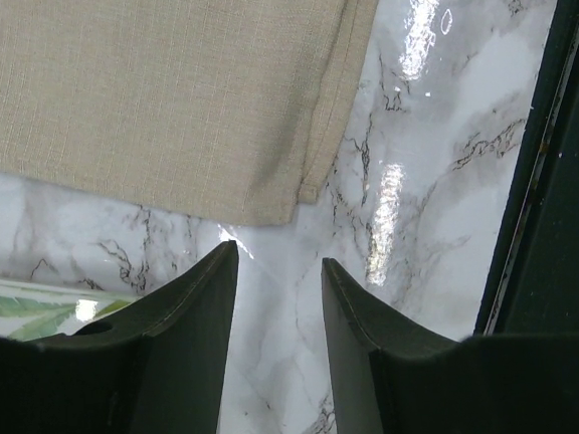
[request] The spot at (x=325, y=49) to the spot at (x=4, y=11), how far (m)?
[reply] That's roughly 0.161 m.
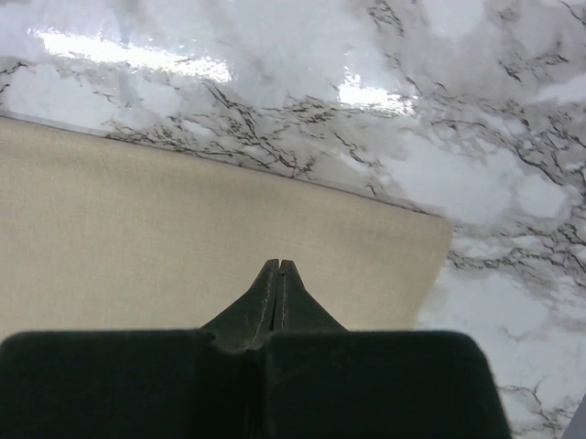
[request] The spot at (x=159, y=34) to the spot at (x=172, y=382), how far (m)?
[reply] That's roughly 0.215 m.
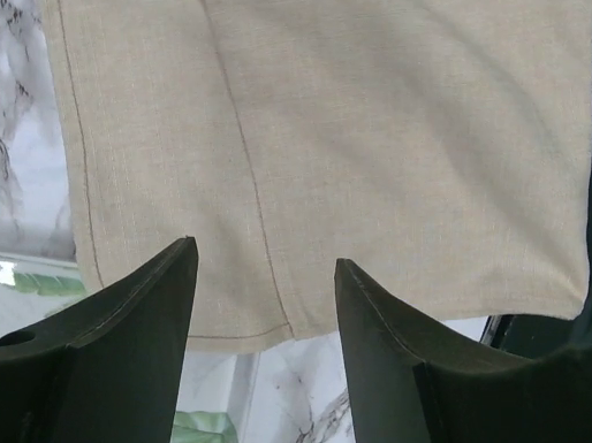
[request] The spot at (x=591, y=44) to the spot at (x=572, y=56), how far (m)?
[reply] That's roughly 0.011 m.
